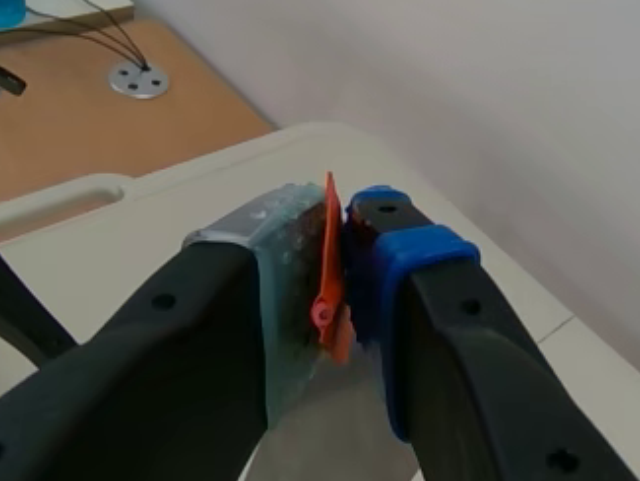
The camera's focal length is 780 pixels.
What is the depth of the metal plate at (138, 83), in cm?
93.9
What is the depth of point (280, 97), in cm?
96.7
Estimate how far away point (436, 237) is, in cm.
10.6
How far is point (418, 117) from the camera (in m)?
0.818
